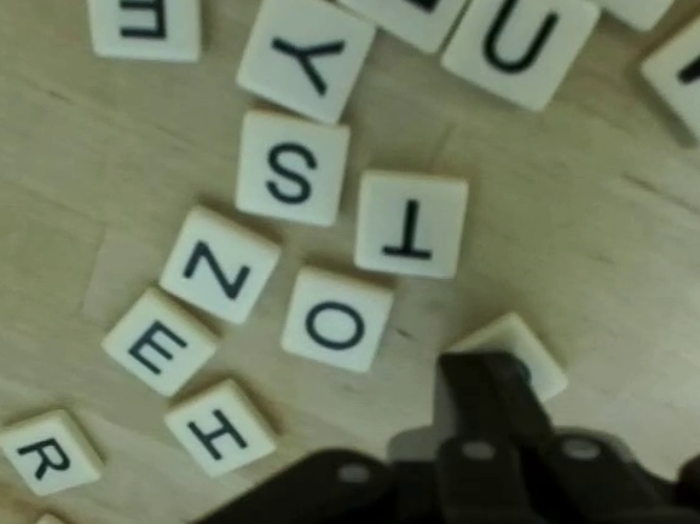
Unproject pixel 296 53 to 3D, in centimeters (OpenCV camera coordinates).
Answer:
(-0.9, -3.4, 14.8)

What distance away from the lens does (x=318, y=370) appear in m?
0.181

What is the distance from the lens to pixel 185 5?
0.147 metres

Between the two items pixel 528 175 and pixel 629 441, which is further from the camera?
pixel 629 441

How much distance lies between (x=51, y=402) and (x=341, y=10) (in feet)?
0.355

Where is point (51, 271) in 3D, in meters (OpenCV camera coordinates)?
(-0.061, 0.002, 0.178)

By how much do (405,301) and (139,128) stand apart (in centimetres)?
5.9

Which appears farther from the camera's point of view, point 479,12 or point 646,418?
point 646,418

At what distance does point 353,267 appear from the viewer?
169 mm

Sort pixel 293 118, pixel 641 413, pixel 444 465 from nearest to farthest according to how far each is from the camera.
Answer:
pixel 444 465, pixel 293 118, pixel 641 413

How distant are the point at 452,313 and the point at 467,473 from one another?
5.5 cm

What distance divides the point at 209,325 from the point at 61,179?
40mm

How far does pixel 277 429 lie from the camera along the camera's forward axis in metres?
0.189

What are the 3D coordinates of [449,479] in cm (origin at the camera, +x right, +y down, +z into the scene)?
(1.3, 2.9, 11.8)

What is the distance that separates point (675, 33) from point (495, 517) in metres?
0.085

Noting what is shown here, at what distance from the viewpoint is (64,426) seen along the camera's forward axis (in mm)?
191

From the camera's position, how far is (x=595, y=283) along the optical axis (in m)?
0.165

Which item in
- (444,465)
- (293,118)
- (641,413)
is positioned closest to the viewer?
(444,465)

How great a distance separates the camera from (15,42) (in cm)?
15.7

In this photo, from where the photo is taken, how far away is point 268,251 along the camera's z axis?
0.543ft

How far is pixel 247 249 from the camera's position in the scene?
0.165 metres

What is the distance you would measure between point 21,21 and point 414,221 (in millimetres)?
77
